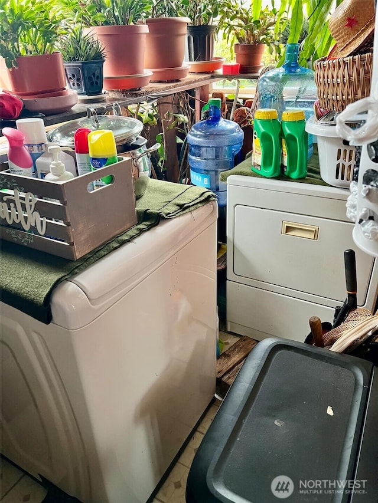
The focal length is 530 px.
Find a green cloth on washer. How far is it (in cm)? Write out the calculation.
Pixel: (308, 178)
Edges: (221, 173), (319, 171)
Span in the image = √((319 − 221)² + (173 − 171)²) = 98 px
Actual span ≈ 40.4 cm
Depth = focal length × actual span ÷ span in the image = 530 × 40.4 ÷ 98 = 218.5 cm
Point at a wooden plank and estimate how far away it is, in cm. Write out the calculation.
Pixel: (169, 138)
Edges: (165, 98), (174, 181)
Span in the image = √((174 − 165)² + (181 − 98)²) = 83 px
Actual span ≈ 41.6 cm
Depth = focal length × actual span ÷ span in the image = 530 × 41.6 ÷ 83 = 265.6 cm
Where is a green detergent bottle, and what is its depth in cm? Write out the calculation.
Pixel: (266, 143)
Edges: (266, 108), (267, 176)
Span in the image = √((267 − 266)² + (176 − 108)²) = 68 px
Actual span ≈ 26.5 cm
Depth = focal length × actual span ÷ span in the image = 530 × 26.5 ÷ 68 = 206.5 cm
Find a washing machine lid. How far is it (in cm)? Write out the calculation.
Pixel: (125, 268)
Edges: (52, 319), (216, 204)
Span in the image = √((216 − 52)² + (319 − 204)²) = 200 px
Actual span ≈ 54.6 cm
Depth = focal length × actual span ÷ span in the image = 530 × 54.6 ÷ 200 = 144.7 cm
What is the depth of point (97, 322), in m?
1.40
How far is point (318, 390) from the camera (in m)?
1.46
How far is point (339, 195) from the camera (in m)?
1.97
